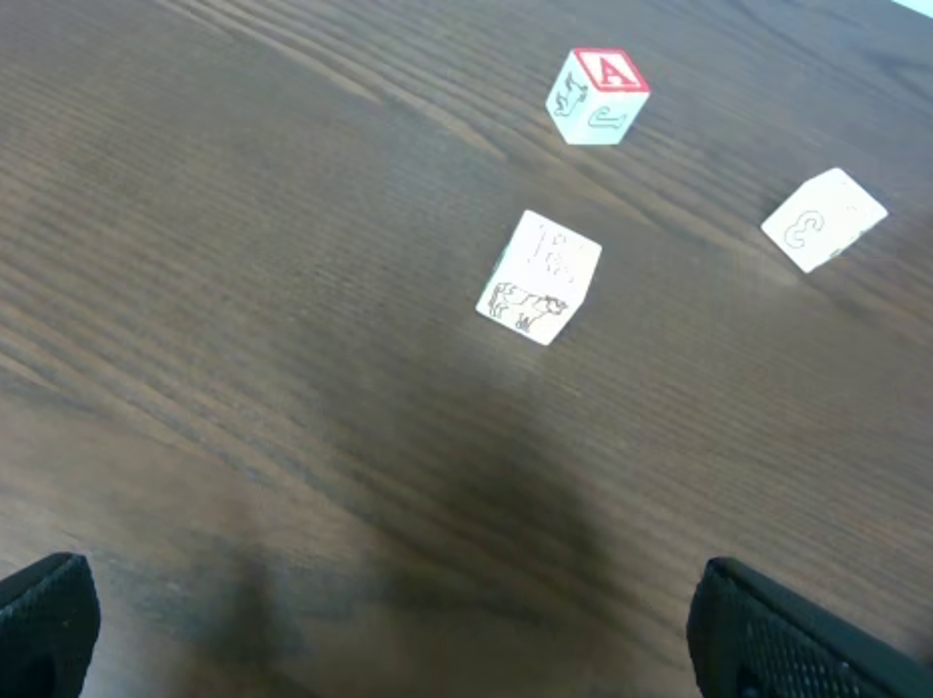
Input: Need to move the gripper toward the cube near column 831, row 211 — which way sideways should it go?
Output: Right
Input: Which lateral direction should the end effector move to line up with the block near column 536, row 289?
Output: Right
